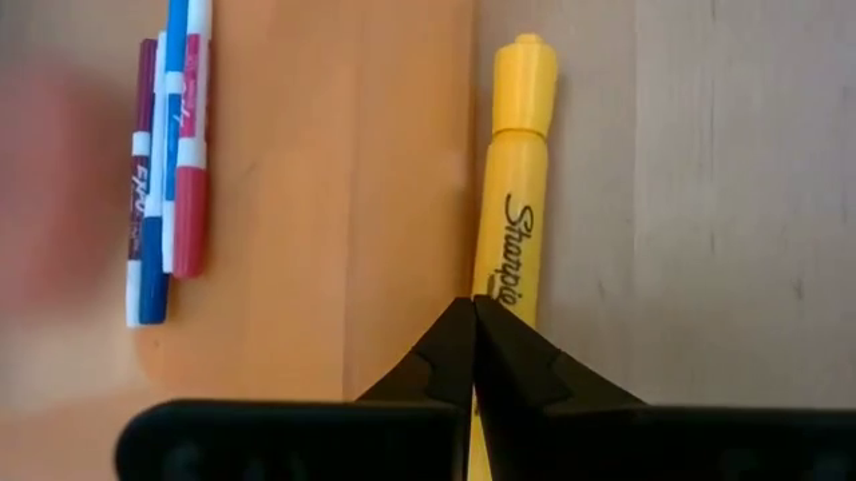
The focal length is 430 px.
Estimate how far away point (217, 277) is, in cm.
18.3
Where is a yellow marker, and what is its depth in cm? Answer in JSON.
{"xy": [511, 254], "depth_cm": 11.7}
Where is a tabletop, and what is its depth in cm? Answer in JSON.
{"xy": [696, 201], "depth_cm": 10.8}
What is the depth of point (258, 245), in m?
0.175
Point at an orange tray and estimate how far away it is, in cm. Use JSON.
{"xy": [336, 161], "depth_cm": 16.1}
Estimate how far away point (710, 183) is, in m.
0.107
